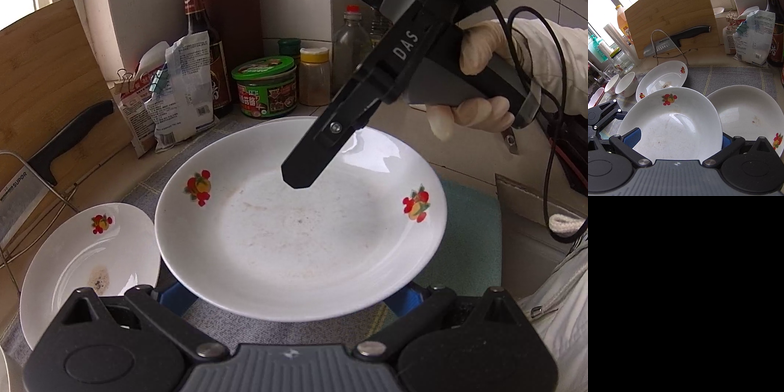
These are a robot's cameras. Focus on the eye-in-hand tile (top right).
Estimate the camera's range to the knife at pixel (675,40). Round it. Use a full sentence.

From the viewpoint of this photo, the knife at pixel (675,40) is 32 centimeters away.

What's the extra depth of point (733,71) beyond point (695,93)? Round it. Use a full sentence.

Relative to the camera, point (733,71) is deeper than point (695,93) by 13 centimeters.

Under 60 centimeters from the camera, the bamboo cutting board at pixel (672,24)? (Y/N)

Y

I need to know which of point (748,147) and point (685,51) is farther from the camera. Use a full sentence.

Of point (748,147) and point (685,51), the one sitting further away is point (685,51).

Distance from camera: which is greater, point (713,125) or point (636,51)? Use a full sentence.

Comparing point (636,51) and point (713,125), the more distant object is point (636,51).

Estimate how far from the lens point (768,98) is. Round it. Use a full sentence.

Along the camera's viewing axis, point (768,98) is 17 centimeters out.

